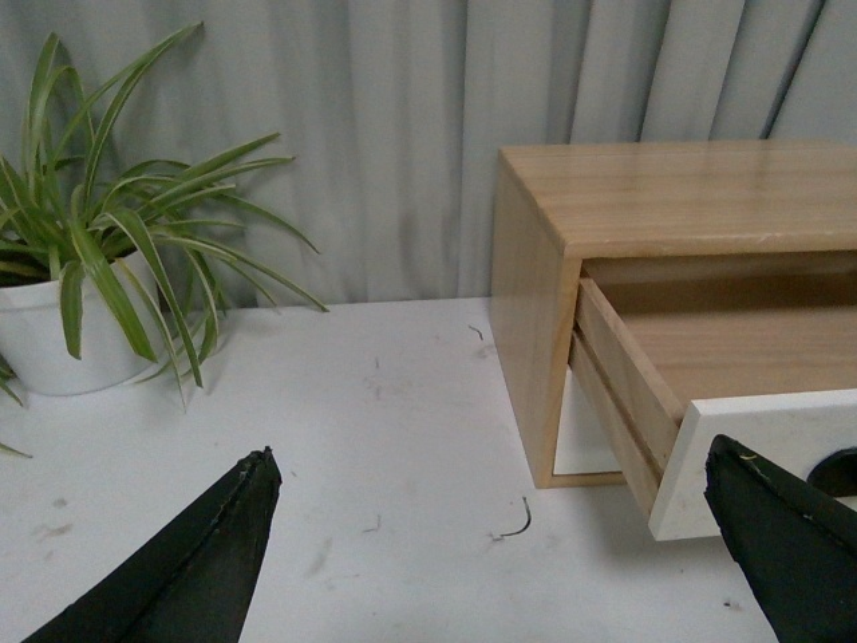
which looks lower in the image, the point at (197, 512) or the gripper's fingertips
The point at (197, 512)
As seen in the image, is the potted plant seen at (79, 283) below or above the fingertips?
Above
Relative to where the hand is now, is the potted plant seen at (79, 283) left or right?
Left
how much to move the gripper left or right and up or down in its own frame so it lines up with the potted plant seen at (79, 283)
Left by 29.4 cm; down by 11.5 cm
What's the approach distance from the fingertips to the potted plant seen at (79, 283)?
31.7 cm
